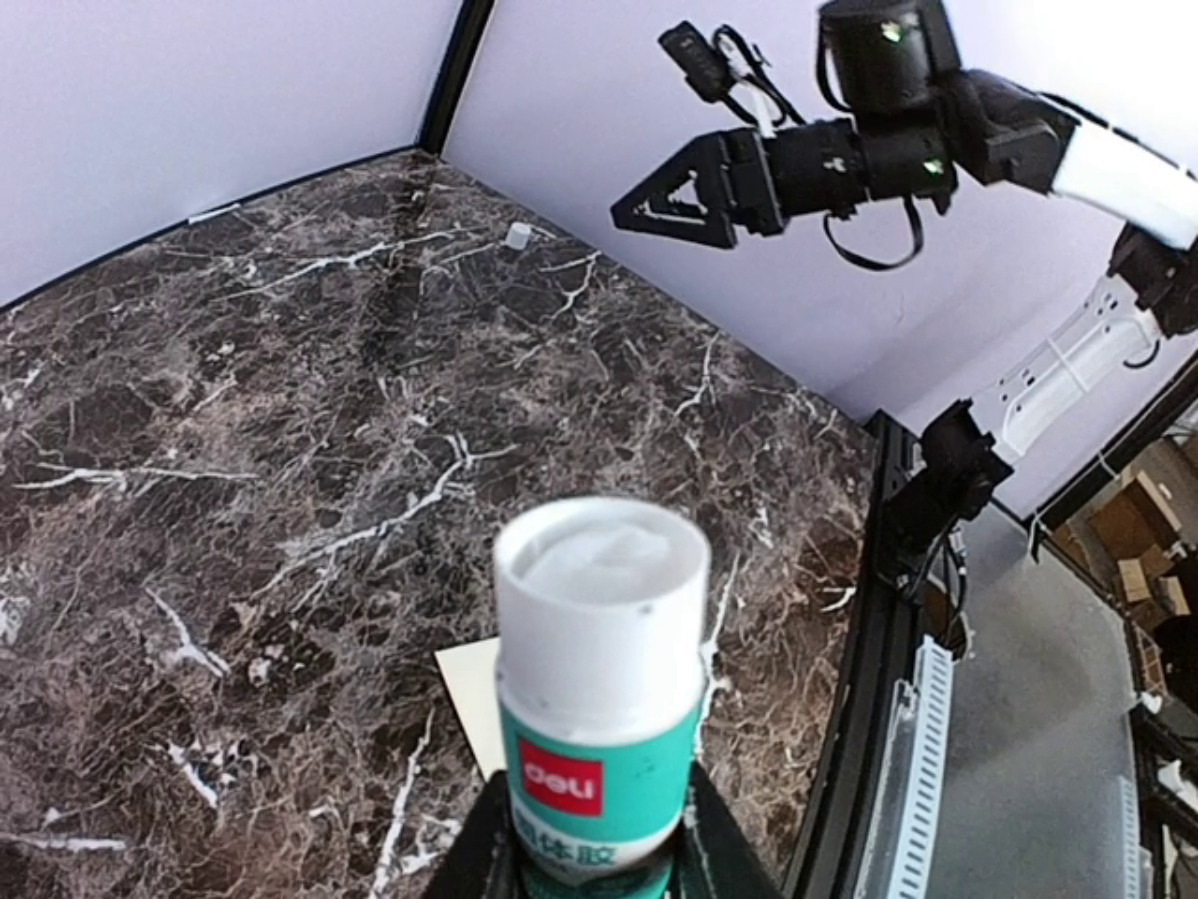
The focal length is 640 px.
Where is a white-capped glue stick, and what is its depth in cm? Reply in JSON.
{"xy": [601, 579], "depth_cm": 6.1}
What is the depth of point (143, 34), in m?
0.36
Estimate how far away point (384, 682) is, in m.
0.33
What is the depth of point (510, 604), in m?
0.06
